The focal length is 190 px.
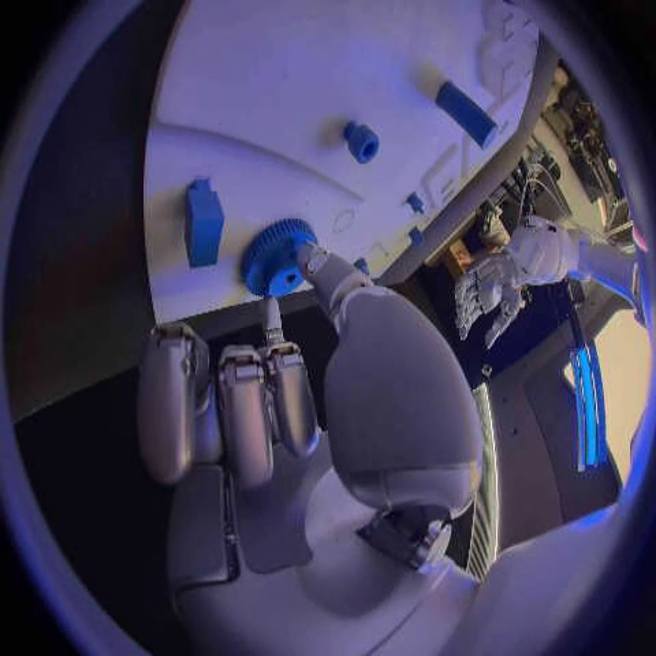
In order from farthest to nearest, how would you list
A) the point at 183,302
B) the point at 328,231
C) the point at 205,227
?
the point at 328,231 → the point at 183,302 → the point at 205,227

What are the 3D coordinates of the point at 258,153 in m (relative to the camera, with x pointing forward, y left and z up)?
(0.067, 0.029, 0.064)

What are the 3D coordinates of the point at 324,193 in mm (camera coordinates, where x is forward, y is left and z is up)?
(113, -2, 73)

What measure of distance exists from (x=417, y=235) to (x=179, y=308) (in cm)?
32.3

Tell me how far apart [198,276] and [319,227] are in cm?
9.4

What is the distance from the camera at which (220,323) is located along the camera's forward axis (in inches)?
6.39

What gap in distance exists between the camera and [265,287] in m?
0.135

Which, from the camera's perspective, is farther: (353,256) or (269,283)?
(353,256)

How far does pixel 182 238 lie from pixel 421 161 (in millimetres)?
199

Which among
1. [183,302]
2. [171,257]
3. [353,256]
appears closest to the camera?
[171,257]

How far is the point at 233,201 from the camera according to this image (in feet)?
0.260

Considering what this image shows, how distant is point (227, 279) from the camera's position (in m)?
0.123

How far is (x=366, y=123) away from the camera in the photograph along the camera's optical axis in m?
0.072

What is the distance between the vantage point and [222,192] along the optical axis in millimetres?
71

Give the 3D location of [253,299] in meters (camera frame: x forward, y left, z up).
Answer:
(0.168, 0.066, 0.022)

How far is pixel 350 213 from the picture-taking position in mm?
149

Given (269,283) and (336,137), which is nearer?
(336,137)

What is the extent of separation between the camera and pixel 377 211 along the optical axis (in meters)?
0.168

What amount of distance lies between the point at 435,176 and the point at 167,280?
0.250 m

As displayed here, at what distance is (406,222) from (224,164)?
24.5 centimetres

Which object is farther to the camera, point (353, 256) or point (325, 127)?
point (353, 256)

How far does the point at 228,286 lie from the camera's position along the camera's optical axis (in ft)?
0.423
